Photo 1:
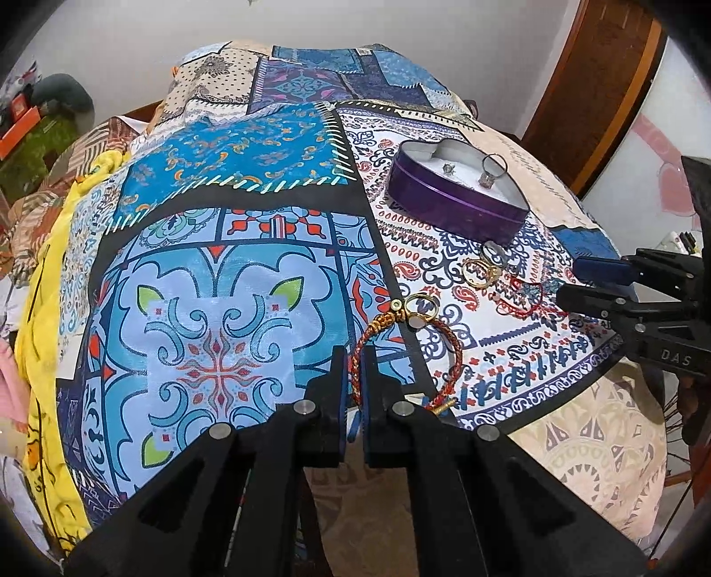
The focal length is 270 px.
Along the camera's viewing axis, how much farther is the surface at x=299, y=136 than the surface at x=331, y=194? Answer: 2.3 in.
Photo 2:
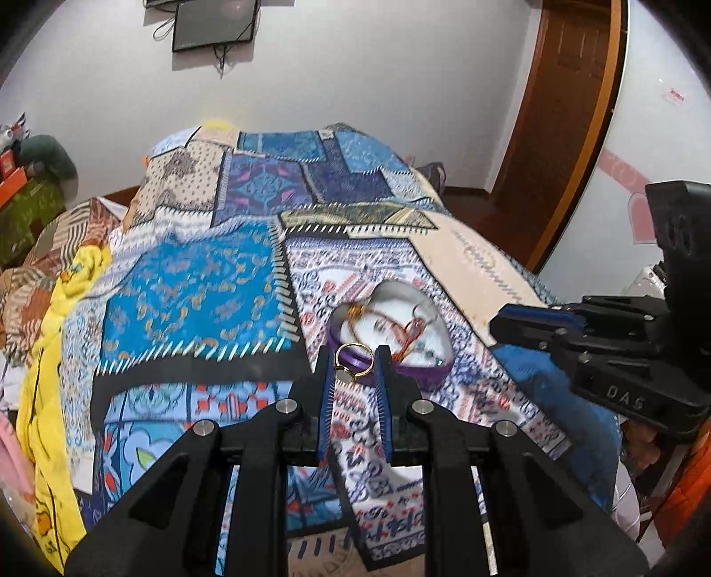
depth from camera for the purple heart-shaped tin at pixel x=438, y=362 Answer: 7.5 in.
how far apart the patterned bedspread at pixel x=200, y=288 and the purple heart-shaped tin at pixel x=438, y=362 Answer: 9.2 in.
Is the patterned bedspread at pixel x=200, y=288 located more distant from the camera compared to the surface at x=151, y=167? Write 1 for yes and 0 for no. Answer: 0
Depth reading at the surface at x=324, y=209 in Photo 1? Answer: 6.8 in.
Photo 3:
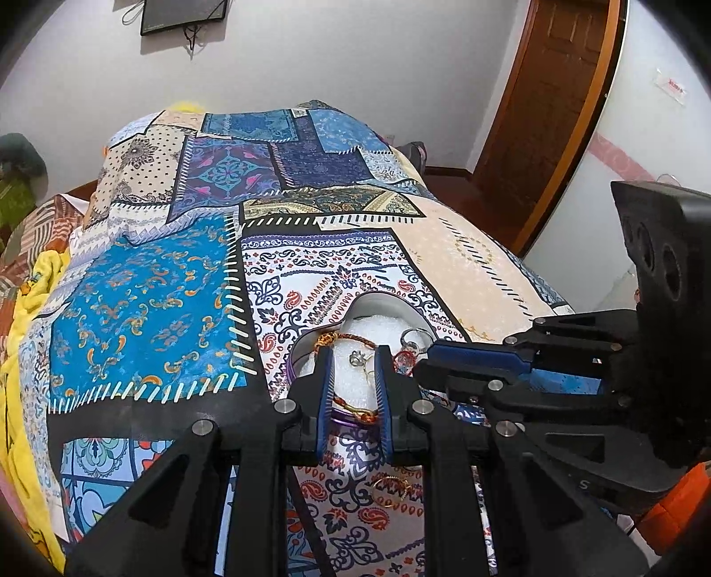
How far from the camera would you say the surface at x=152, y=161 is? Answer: 15.0 in.
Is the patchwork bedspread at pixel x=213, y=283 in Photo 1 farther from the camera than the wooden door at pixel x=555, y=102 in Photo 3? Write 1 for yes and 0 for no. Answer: 0
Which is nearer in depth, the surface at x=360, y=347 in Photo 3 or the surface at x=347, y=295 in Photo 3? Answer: The surface at x=360, y=347 in Photo 3.
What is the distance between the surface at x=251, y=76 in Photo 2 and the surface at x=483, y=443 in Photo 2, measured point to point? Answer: 60.2 in.
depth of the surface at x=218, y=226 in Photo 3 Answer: 11.2 in.
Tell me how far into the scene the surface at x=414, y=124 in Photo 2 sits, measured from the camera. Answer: 59.1 in.
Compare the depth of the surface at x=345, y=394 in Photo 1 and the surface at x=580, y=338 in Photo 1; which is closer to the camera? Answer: The surface at x=345, y=394 in Photo 1.
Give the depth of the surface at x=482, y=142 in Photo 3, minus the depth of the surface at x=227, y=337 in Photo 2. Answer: 62.9 in.
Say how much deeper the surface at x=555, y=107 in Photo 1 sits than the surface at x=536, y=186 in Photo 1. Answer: 38.8 in.
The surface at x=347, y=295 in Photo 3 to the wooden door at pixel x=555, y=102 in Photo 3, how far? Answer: 77.2 in.
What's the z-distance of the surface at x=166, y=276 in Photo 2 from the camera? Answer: 9.7 in.
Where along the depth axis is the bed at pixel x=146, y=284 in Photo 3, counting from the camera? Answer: 7.6 in.
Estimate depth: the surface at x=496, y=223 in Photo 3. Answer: 67.3 in.
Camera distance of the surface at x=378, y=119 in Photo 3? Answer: 57.1 in.
